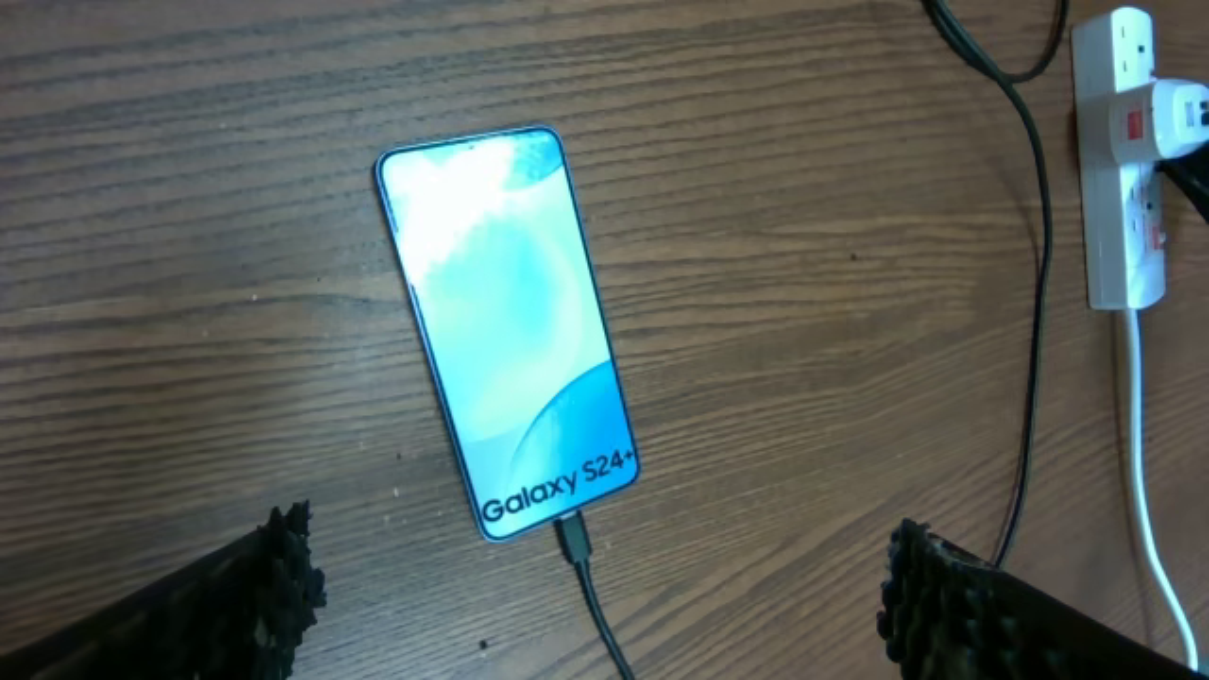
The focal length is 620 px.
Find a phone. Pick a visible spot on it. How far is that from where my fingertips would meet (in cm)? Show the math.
Where the fingertips would meet: at (599, 558), depth ≈ 9.5 cm
Phone: at (476, 189), depth ≈ 24.0 cm
Forward = object depth − fingertip depth = 24.0 − 9.5 = 14.5 cm
Right of the fingertips ≈ -4.9 cm
Down from the fingertips ≈ -9.3 cm
Distance = √(forward² + right² + down²) = √(14.5² + (-4.9)² + (-9.3)²) = 17.9 cm
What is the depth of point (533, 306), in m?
0.25
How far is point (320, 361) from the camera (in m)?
0.23
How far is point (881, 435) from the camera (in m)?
0.36
